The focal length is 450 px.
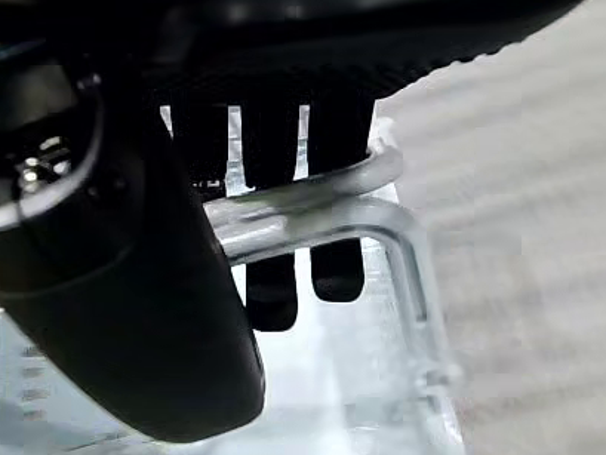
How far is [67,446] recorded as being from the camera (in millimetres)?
271

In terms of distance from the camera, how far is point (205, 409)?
86 millimetres

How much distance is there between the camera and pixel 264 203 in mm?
99

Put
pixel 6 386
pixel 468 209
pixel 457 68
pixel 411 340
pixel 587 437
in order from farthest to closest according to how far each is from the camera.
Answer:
pixel 457 68
pixel 468 209
pixel 587 437
pixel 6 386
pixel 411 340

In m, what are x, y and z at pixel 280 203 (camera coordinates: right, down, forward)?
(-0.005, -0.005, 0.100)

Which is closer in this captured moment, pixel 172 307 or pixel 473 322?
pixel 172 307

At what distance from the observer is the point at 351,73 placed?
7.0 centimetres

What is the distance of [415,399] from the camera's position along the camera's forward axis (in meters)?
0.156

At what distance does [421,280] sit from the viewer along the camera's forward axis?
119mm

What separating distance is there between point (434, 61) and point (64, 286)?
61 millimetres

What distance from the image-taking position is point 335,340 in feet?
1.415

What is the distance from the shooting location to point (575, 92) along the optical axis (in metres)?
0.775

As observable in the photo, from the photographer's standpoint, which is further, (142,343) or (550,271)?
(550,271)

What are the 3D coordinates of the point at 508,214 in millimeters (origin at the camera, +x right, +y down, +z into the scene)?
(286, -18, 689)

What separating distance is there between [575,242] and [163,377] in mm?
687

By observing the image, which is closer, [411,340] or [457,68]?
[411,340]

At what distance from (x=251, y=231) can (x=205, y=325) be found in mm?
29

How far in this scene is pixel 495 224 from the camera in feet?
2.246

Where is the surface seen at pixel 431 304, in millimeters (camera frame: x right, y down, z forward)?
(33, 21, 124)

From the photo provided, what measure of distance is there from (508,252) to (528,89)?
0.993 ft

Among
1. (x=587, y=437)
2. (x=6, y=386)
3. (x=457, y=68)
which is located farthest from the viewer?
(x=457, y=68)

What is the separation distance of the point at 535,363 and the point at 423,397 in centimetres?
50.1

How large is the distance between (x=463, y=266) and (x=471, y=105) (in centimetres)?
30.0
